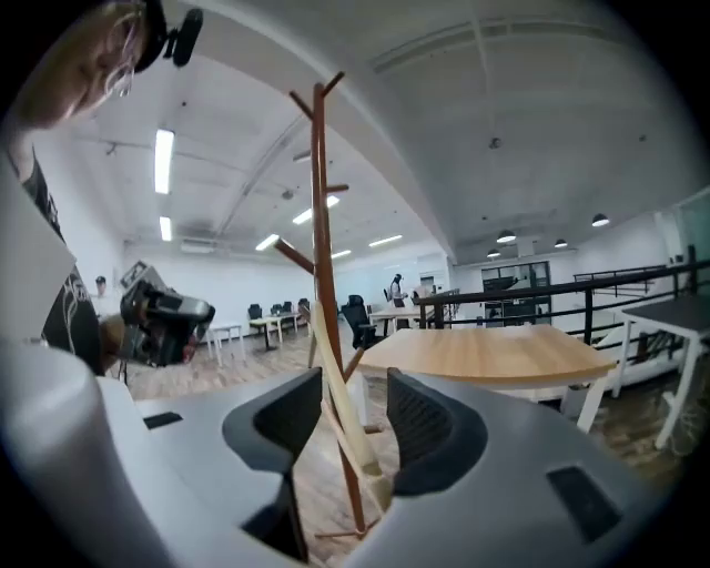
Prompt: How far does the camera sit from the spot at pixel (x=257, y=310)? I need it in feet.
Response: 16.6

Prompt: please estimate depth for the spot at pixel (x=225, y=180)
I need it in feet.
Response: 7.6

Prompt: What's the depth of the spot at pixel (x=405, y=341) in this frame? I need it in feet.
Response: 3.5

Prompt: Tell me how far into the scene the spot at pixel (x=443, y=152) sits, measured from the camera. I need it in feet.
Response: 6.8

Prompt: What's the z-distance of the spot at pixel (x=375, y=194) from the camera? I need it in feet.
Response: 12.2

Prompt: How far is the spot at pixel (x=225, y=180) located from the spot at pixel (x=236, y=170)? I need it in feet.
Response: 1.3

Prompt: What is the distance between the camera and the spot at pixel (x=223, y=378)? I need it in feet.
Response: 6.6

